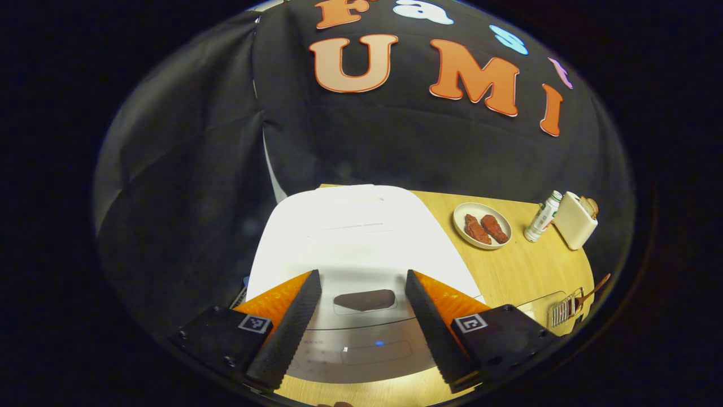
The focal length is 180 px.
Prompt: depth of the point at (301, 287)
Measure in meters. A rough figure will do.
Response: 0.12 meters

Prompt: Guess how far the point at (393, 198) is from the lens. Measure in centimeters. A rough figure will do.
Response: 28 centimeters

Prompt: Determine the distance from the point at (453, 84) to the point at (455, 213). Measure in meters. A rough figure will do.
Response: 0.48 meters

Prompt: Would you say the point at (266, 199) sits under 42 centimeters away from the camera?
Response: nope

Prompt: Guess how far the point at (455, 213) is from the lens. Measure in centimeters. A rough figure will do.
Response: 49 centimeters

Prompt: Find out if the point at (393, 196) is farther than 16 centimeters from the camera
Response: yep

